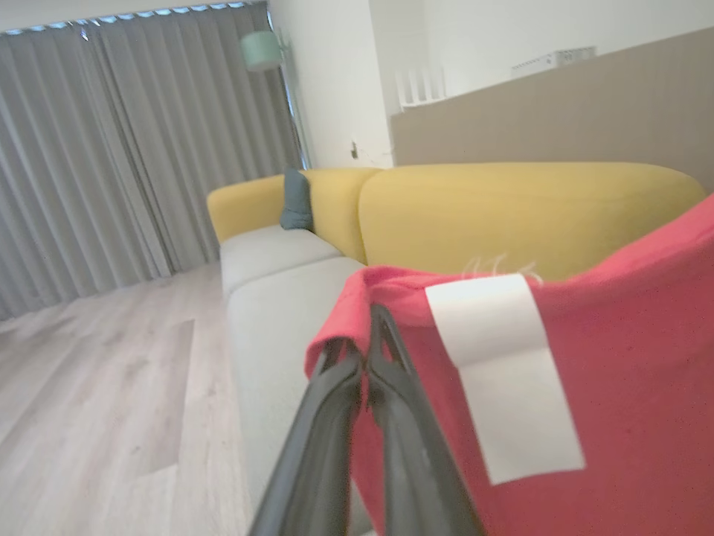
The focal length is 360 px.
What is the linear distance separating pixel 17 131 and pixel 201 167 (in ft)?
4.381

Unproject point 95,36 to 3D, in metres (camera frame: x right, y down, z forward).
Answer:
(-2.006, -1.777, 2.782)

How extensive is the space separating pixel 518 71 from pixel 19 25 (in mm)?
3497

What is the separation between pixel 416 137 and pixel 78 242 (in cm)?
296.5

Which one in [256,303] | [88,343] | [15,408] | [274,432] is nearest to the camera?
[274,432]

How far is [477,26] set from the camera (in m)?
1.406

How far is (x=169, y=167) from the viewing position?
3158 mm

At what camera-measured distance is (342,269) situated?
4.608 ft

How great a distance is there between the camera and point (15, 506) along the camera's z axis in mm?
1010

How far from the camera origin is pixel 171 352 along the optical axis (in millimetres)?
1803

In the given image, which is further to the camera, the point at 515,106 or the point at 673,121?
the point at 515,106

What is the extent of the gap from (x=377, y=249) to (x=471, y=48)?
89.5 cm

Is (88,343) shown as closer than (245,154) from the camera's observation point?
Yes

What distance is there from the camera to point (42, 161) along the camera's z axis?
2.828 metres

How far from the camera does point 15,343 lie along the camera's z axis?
232.8cm

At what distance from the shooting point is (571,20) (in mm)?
1058

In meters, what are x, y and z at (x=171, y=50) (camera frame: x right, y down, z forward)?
(-1.507, -1.771, 2.985)

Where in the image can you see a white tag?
[504,371]
